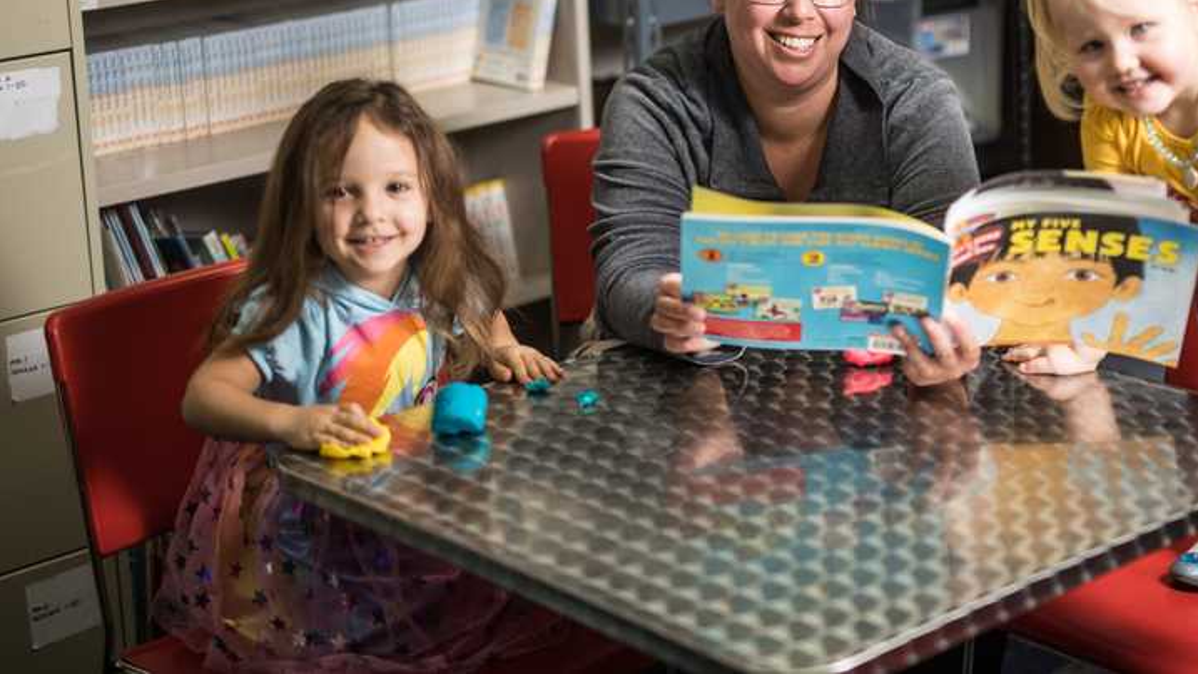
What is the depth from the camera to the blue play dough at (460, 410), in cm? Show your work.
Opposite edges: (432, 409), (488, 409)
Real size across the line of sight ≈ 4.7 cm
Apparent size = 488 - 432 = 56 px
Focal length ≈ 1950 px
Depth = focal length * real size / apparent size = 1950 * 4.7 / 56 = 163.7 cm
